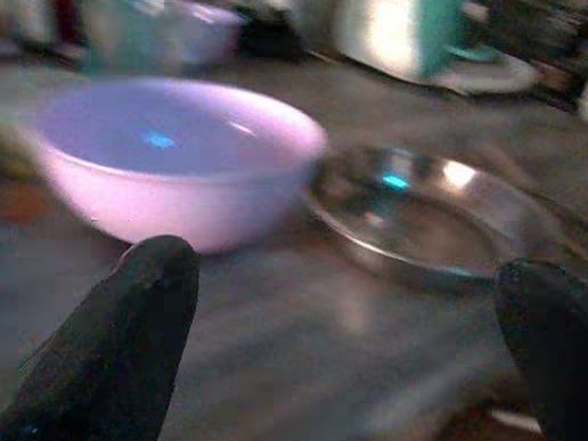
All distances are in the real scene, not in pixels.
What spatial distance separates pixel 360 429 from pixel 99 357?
0.449 feet

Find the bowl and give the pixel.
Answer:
(173,155)

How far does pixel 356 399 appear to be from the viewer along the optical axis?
181mm

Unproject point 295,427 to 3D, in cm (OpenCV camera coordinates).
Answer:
(0.1, 7.7, 16.8)

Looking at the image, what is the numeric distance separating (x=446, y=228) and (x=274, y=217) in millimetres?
121

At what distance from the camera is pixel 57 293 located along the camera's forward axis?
209 mm

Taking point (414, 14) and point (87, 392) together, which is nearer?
point (87, 392)

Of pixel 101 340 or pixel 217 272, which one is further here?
pixel 217 272

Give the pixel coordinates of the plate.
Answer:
(448,221)

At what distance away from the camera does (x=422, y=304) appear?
23.2cm

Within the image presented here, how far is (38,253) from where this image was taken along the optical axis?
230 millimetres

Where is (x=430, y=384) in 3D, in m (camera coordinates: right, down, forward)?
(0.058, 0.070, 0.193)

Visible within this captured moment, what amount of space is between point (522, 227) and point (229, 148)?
0.192m

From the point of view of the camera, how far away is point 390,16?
2.150 ft

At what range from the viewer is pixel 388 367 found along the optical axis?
0.196m

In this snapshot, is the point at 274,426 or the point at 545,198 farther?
the point at 545,198

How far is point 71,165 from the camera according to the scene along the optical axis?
0.200 meters

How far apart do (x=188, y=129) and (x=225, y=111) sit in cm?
2.8

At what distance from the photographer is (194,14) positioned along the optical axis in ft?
1.913
